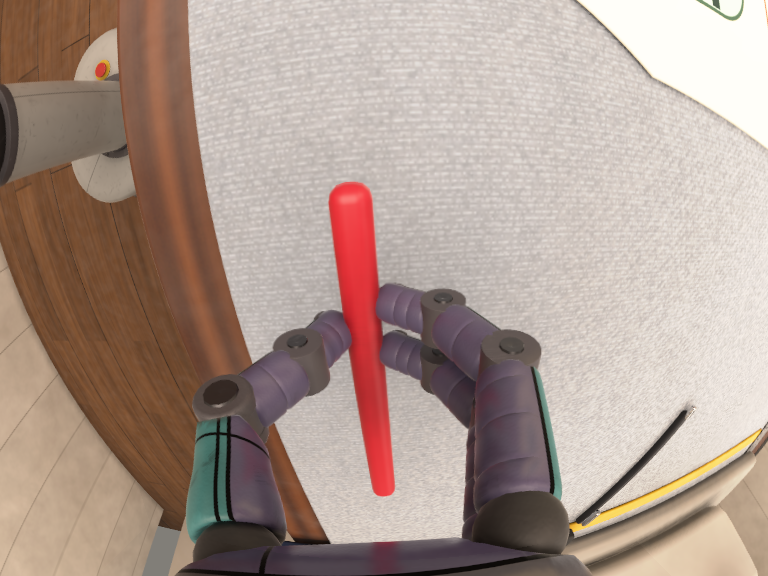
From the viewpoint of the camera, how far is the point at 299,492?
27.4 cm

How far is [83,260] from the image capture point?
0.919 meters

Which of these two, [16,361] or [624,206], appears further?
[16,361]

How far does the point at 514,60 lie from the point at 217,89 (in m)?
0.132

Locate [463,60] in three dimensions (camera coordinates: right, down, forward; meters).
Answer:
(0.034, -0.097, 0.124)

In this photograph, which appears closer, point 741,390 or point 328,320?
point 328,320

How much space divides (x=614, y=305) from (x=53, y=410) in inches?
81.91

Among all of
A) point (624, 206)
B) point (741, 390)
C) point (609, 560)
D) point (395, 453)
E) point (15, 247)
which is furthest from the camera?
point (15, 247)

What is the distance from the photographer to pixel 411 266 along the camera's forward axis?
168 mm

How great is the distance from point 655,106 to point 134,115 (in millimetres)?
274

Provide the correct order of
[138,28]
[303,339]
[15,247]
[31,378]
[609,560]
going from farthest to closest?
1. [31,378]
2. [15,247]
3. [609,560]
4. [138,28]
5. [303,339]

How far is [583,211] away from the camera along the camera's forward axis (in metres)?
0.157

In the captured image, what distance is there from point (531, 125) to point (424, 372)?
0.123m

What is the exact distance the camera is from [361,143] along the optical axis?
0.140 metres

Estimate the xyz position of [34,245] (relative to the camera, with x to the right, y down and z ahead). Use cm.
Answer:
(-138.8, -16.9, 86.7)

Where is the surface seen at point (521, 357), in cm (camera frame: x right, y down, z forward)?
(2.4, 1.2, 5.7)

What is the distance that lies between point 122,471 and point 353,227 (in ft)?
7.939

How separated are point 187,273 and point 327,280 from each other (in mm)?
81

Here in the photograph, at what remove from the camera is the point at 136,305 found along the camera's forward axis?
39.91 inches

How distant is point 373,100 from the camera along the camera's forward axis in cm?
13.1

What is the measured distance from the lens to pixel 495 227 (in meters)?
0.160

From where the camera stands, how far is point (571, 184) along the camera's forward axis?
150mm

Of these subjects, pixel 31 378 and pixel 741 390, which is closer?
pixel 741 390
